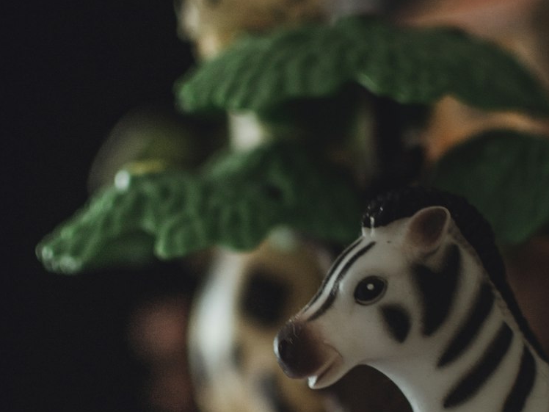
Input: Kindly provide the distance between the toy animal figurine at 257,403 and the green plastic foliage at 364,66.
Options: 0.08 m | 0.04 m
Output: 0.08 m
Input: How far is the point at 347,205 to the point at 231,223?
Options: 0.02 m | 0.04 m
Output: 0.02 m
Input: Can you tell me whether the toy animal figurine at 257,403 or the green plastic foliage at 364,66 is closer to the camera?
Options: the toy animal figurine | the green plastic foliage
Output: the green plastic foliage
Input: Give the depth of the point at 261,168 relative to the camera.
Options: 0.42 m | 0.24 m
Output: 0.24 m
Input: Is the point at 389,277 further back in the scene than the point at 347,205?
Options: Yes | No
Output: No
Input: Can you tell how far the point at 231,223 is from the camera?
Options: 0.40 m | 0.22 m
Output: 0.22 m
